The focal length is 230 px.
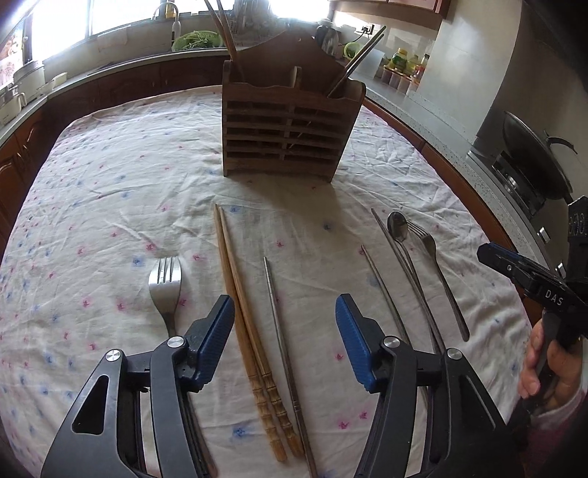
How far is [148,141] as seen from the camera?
0.951 feet

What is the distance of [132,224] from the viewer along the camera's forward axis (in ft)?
0.644

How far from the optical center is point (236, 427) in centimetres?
11.4

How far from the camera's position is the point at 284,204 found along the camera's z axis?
0.814 ft

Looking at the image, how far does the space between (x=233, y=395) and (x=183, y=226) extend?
15.8 cm

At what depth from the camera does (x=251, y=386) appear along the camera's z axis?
135 mm

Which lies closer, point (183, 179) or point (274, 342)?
point (274, 342)

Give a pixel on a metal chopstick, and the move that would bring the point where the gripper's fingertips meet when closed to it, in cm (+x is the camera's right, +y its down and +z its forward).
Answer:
[283,343], offset (0.1, 4.2, 2.9)

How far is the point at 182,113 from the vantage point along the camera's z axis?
14.05 inches

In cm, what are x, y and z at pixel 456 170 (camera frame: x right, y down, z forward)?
(40.5, -16.6, 39.5)

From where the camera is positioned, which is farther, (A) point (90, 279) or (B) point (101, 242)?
(B) point (101, 242)

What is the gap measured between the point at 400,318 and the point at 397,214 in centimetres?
12.9

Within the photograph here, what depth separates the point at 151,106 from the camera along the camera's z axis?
0.363m

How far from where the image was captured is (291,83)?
0.646 feet

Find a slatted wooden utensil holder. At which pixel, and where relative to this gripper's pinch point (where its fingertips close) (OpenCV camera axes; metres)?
(290, 121), offset (0.008, -0.161, 0.087)

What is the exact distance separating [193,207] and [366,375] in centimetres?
21.5

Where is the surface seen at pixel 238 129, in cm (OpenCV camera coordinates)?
(-4.8, -11.9, 22.0)

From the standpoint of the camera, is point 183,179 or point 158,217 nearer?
point 158,217

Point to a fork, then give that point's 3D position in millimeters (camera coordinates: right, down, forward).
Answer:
[165,290], at (-91, 38, 156)

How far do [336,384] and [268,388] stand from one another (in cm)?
5.3
